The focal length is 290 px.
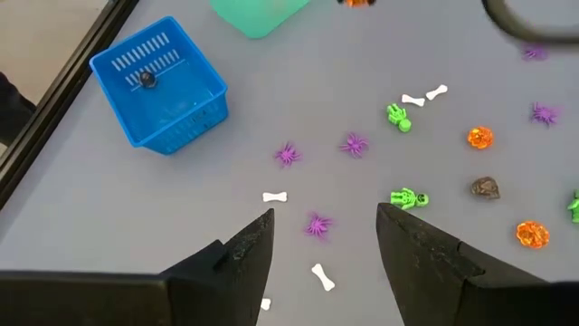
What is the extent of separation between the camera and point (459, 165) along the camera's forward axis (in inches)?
11.86

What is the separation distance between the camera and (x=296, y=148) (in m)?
0.331

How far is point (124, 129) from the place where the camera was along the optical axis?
0.298m

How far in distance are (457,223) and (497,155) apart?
88mm

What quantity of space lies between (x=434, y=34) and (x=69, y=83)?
48.7 cm

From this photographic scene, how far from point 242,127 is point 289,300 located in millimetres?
197

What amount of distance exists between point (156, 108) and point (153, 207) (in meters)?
0.133

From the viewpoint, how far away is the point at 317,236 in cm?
28.9

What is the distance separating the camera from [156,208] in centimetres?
32.0

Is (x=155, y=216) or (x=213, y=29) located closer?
(x=155, y=216)

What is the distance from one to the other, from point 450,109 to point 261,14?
28.2cm

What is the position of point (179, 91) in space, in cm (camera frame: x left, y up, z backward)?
(14.7, 9.8, -38.2)

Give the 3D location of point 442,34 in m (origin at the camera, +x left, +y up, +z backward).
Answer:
(-0.193, 0.168, -0.371)

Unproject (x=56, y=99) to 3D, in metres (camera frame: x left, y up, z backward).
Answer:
(0.309, 0.088, -0.379)

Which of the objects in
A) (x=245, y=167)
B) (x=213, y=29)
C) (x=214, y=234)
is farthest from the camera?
(x=213, y=29)

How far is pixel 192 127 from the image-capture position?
1.064 feet

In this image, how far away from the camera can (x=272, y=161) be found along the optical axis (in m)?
0.328

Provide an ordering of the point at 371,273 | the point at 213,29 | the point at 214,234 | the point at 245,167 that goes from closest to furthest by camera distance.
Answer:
the point at 371,273 < the point at 214,234 < the point at 245,167 < the point at 213,29

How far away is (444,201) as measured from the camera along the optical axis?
288mm

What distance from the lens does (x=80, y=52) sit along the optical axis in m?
0.412

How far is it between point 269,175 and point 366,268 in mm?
137

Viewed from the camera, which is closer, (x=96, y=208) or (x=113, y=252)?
(x=113, y=252)

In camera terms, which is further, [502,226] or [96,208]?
[96,208]
